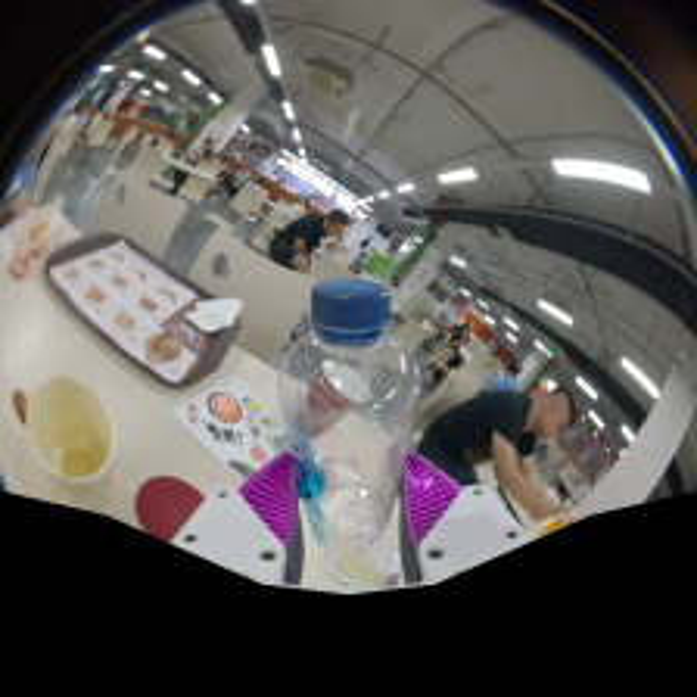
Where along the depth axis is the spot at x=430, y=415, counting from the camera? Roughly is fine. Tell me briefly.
1426 millimeters or so.

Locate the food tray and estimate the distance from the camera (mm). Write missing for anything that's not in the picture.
x=126, y=297, 341 millimeters

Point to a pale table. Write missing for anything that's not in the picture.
x=126, y=368

